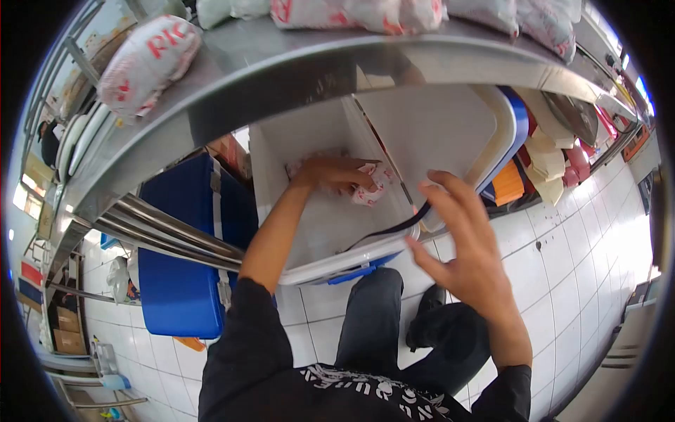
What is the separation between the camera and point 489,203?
69.4cm

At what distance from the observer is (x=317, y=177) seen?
0.364 metres

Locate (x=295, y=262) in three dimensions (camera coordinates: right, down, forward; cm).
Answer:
(-12.9, 14.5, 66.3)

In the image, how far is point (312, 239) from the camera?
694 millimetres

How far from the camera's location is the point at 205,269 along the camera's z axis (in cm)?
41.8

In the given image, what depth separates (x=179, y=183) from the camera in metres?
0.426

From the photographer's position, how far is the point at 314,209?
0.726m

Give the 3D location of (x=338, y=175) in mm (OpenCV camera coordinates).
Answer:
(3, -70, 364)

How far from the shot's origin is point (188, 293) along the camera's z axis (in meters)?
0.396

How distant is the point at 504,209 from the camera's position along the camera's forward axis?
0.737 meters

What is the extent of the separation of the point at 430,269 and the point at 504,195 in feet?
2.400

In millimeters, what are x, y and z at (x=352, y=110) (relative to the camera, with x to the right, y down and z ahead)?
(45, -300, 555)

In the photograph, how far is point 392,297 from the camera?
543 mm
